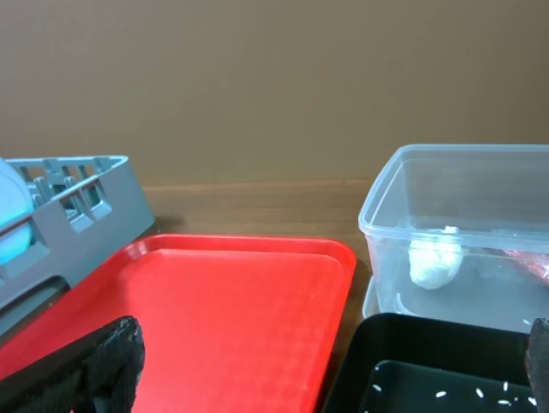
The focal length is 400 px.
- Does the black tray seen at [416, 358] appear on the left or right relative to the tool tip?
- That's right.
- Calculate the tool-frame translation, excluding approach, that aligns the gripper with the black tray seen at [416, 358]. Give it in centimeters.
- You'd move 6.1 cm right and 16.8 cm down.
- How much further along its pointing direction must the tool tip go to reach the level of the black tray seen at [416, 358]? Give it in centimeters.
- Roughly 14.9 cm.
